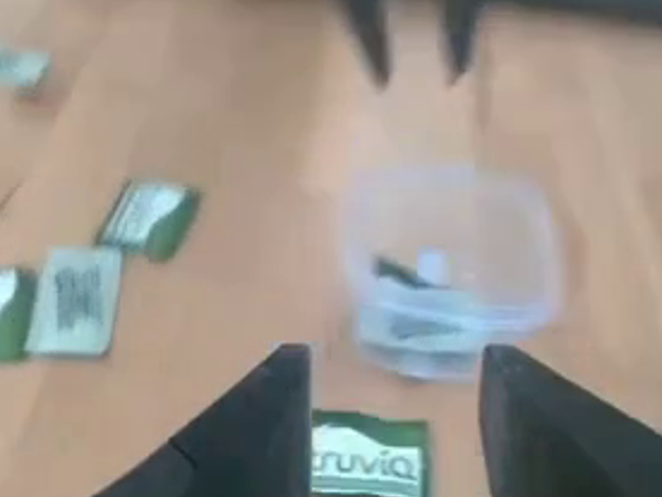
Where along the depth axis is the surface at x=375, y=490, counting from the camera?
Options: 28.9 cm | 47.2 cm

28.9 cm

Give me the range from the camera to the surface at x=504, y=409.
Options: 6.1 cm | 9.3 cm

9.3 cm

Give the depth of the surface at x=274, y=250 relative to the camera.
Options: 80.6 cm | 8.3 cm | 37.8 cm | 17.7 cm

37.8 cm

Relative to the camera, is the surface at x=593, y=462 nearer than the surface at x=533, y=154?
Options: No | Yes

Yes

